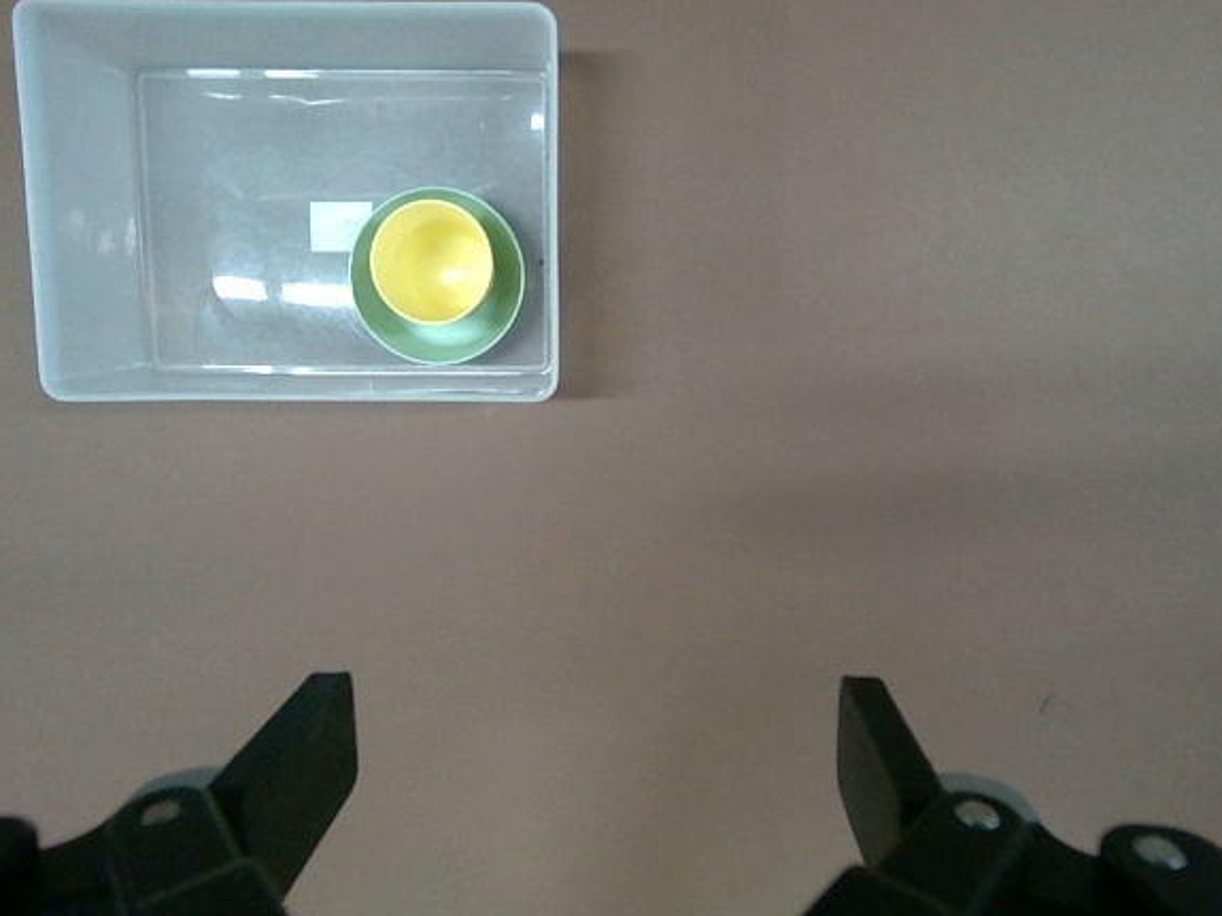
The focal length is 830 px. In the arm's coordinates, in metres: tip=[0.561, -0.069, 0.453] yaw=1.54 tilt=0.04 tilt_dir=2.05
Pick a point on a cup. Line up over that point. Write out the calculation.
Cup: at (432, 258)
Spot straight below the gripper: (617, 455)
Offset right in the image ≈ -0.121 m
Offset up in the image ≈ 0.142 m
Image right, in the arm's axes = (cos(yaw), sin(yaw)) = (cos(1.54), sin(1.54)) = (0.031, 1.000)
Image up, in the arm's axes = (-sin(yaw), cos(yaw)) = (-1.000, 0.031)
Move = offset right × image right + offset up × image up = -0.121 × (0.031, 1.000) + 0.142 × (-1.000, 0.031) = (-0.146, -0.117) m
New position = tip + move = (0.561, -0.069) + (-0.146, -0.117) = (0.415, -0.186) m
Length of the move = √((-0.146)² + (-0.117)²) = 0.187 m
Lined up before moving (within 0.02 m)? 0.187 ≥ 0.02, so no
